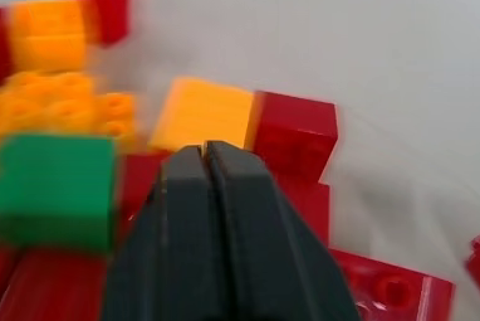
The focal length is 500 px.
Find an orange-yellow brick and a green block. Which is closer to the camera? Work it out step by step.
Orange-yellow brick: at (202, 112), depth ≈ 18.3 cm
Green block: at (49, 194), depth ≈ 14.6 cm
Depths: 14.6 < 18.3
Closer to the camera: green block
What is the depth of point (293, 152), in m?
0.18
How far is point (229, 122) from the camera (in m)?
0.18
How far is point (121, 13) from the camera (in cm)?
23.9
